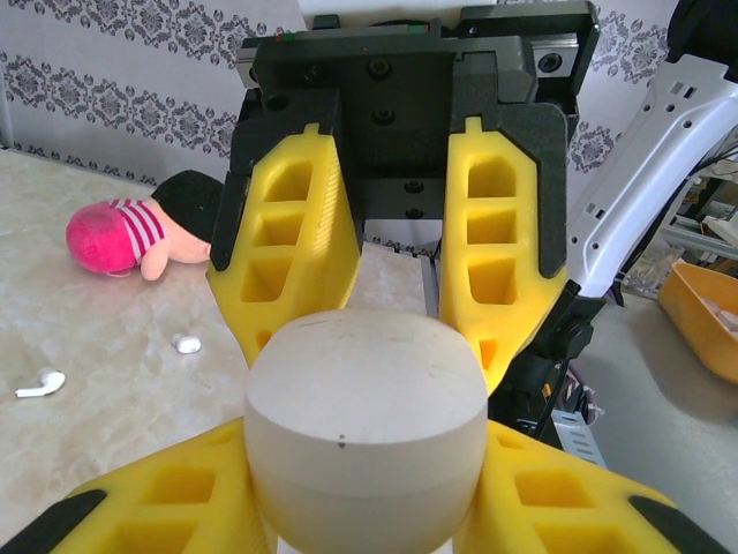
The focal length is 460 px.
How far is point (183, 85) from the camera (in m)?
0.654
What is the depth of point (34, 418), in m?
0.333
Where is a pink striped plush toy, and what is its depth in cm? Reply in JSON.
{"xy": [117, 236], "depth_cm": 44.9}
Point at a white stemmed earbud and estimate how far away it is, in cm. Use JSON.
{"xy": [52, 380], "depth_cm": 35.1}
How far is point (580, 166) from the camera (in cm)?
68.3
